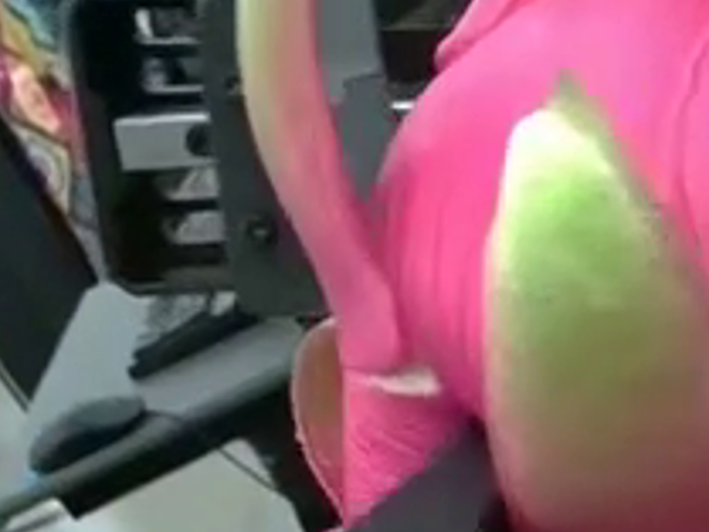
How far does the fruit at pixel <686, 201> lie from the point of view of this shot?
3 in.
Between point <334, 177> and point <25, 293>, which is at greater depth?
Point <25, 293>.
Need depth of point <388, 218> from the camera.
4 in.
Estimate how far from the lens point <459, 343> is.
4 in.
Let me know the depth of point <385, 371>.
4 in.
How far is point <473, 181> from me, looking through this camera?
4 in.
